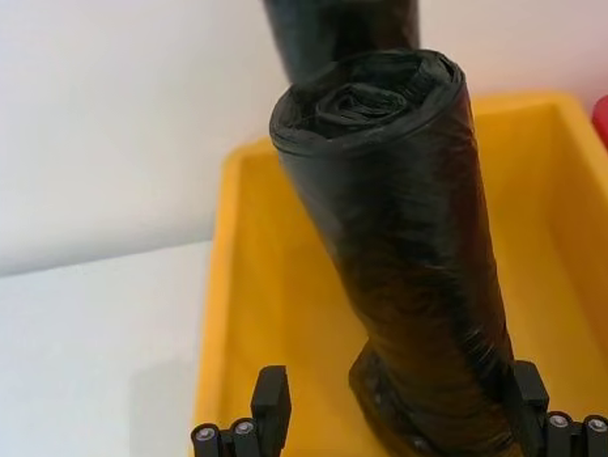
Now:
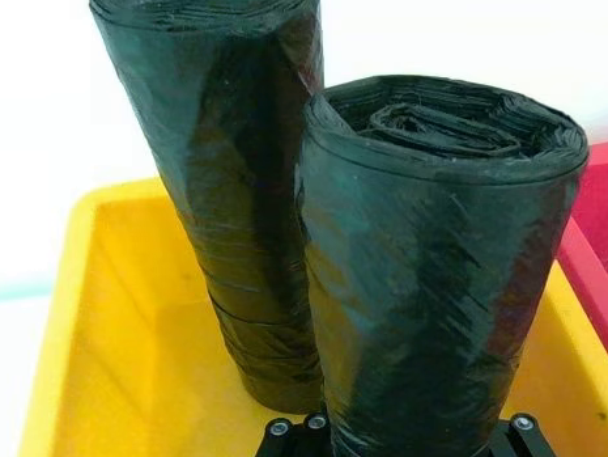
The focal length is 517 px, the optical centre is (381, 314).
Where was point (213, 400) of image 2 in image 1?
[330, 317]
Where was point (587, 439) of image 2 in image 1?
out of view
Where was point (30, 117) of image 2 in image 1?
[194, 92]
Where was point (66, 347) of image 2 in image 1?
[229, 258]
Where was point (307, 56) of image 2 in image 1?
[409, 12]
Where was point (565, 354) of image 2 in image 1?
out of view
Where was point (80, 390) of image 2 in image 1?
[239, 291]
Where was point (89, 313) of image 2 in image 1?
[241, 238]
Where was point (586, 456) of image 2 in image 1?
out of view
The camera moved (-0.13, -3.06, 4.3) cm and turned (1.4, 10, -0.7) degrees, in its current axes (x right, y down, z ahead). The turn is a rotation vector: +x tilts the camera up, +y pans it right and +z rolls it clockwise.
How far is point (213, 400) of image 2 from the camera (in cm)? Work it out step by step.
Match in image 1: (330, 317)
Lens distortion: small
Corrected for the turn = (330, 317) rotated by (-1.4, -10, 0.7) degrees = (236, 329)
Parallax in y = 329 − 400 = -71 px
Pixels from centre = 329 − 314 = 15 px
Depth = (focal length × move down − pixels from centre × move ahead) ÷ parallax = (517 × (-3.06) − 15 × 4.3) ÷ (-71) = (-1582.02 − 64.5) ÷ (-71) = -1646.52 ÷ (-71) = 23.2 cm
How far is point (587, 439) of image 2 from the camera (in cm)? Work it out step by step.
Match in image 1: out of view, so can't triangulate
Estimated depth ≈ 16.7 cm
